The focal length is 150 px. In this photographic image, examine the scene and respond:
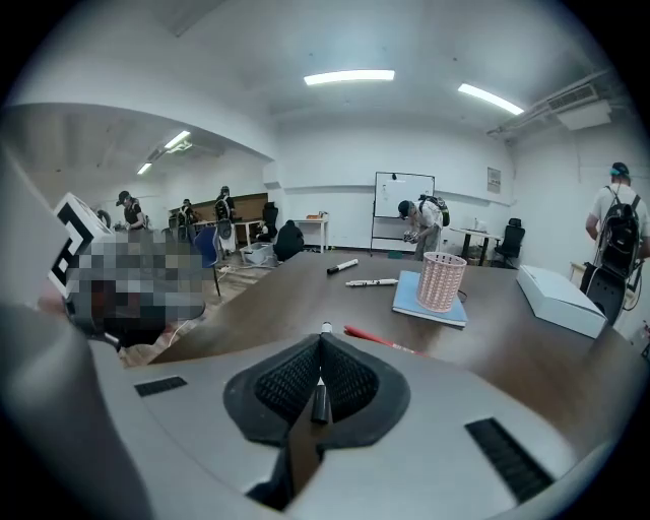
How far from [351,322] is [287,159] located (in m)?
3.96

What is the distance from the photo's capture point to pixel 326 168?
312.3 cm

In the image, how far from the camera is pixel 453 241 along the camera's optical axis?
2.86 m

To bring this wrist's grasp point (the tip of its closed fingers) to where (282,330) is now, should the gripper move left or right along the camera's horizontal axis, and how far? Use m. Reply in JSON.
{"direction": "left", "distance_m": 0.060}

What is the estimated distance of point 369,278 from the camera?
42.8cm

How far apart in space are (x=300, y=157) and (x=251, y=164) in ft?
4.67

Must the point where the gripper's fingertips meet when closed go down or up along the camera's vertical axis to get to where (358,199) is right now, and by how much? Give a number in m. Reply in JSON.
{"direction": "up", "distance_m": 1.330}

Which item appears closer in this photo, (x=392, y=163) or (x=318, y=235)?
(x=392, y=163)

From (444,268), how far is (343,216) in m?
3.35

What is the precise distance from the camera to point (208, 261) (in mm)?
1568

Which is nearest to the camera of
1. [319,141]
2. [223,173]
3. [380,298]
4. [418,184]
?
[380,298]

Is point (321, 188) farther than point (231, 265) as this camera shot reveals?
Yes

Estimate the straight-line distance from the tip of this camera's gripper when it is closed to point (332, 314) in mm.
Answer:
187

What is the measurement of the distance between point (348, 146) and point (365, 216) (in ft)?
5.19

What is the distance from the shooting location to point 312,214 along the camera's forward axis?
3.60m

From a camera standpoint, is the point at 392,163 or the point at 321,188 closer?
the point at 392,163

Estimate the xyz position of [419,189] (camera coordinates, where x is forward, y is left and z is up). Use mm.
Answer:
(2627, -1951, 1362)

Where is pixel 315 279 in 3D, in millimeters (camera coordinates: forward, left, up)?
(425, 20, -63)

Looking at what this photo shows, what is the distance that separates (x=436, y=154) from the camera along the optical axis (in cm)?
242.3

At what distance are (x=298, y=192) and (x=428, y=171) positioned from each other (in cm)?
295.3

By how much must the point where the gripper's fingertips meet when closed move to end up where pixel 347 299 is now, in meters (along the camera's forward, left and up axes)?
(0.226, -0.063, -0.040)

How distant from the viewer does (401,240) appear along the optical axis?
123.72 inches

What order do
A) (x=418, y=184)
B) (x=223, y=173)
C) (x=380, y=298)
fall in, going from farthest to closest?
(x=223, y=173), (x=418, y=184), (x=380, y=298)

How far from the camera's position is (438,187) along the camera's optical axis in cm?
262.3

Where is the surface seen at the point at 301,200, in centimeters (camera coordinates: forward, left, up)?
(356.4, 51.4, 137.4)

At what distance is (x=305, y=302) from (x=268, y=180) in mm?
3756

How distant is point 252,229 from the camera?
3.59m
